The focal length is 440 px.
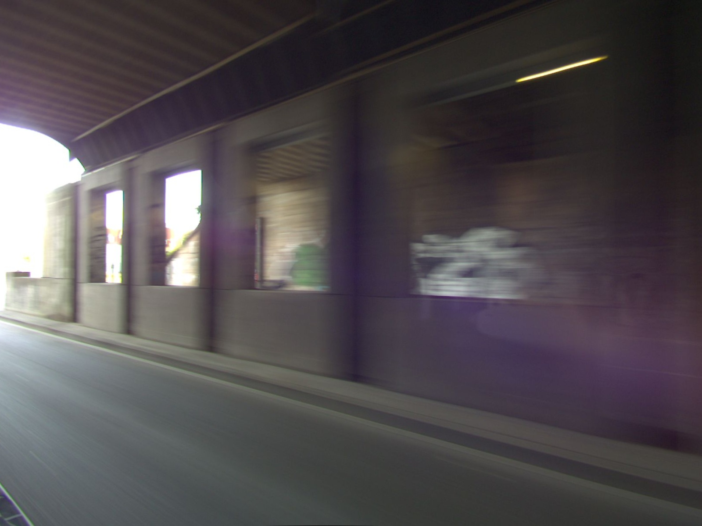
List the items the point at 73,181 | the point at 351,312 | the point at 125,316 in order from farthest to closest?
the point at 73,181, the point at 125,316, the point at 351,312

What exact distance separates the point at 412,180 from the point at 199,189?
169 inches

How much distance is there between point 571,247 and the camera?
386 inches

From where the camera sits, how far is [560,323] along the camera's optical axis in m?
4.07

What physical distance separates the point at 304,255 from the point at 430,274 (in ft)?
21.2

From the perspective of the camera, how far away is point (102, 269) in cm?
1094

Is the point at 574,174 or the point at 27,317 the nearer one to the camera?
the point at 574,174

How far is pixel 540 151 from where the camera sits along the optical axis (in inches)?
400

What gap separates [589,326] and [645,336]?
0.39m

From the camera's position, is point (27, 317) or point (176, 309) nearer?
point (176, 309)

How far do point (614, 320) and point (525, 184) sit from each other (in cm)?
718

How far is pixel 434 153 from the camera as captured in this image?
5.39 metres

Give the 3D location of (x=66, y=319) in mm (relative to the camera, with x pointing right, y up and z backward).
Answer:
(-7738, -1500, -11483)

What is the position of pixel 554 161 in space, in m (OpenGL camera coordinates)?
(4.50, 2.20, -10.01)

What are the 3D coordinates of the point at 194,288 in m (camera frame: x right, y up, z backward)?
(-2.80, -0.45, -7.65)

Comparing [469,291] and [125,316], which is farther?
[125,316]

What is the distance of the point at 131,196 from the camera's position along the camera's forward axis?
9.34m

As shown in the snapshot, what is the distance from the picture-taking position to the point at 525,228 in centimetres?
1040

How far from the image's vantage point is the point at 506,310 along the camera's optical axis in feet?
14.3

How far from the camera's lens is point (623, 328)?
12.4 ft

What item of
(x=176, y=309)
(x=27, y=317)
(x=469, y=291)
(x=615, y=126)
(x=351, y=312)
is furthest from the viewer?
(x=27, y=317)

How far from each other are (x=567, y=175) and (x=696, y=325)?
274 inches

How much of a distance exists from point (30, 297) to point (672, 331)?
16439 mm
